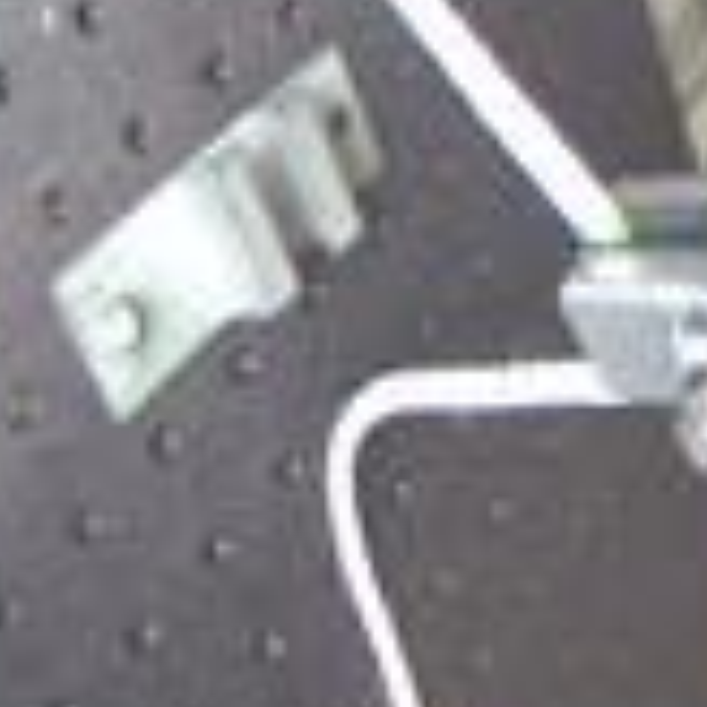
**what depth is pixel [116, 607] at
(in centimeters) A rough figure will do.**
The depth is 21 cm.

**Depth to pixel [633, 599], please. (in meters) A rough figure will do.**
I'd say 0.31 m.

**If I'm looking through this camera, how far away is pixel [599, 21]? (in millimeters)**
Its depth is about 297 mm.

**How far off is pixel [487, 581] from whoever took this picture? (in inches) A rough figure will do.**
That's 11 in.

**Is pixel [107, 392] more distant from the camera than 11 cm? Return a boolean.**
true

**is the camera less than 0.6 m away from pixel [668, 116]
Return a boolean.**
true

